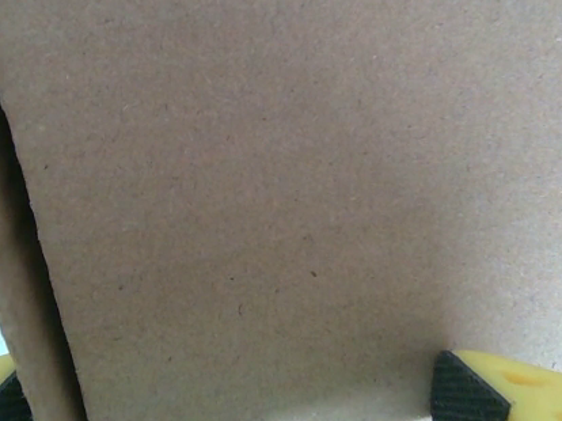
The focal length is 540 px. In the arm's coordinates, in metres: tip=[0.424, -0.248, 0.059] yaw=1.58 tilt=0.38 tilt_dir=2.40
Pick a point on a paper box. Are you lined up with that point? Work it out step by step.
Paper box: at (285, 122)
Where the gripper would land: (241, 380)
Error right in the image ≈ 0.003 m
Error up in the image ≈ 0.046 m
Image right, in the arm's axes = (cos(yaw), sin(yaw)) = (cos(1.58), sin(1.58)) = (-0.009, 1.000)
Image up, in the arm's axes = (-sin(yaw), cos(yaw)) = (-1.000, -0.009)
Move = error right × image right + error up × image up = 0.003 × (-0.009, 1.000) + 0.046 × (-1.000, -0.009) = (-0.046, 0.003) m
Goal = tip + move = (0.424, -0.248) + (-0.046, 0.003) = (0.378, -0.245) m
Length of the move = √((-0.046)² + 0.003²) = 0.046 m
Lined up (within 0.02 m)? 0.046 ≥ 0.02, so no
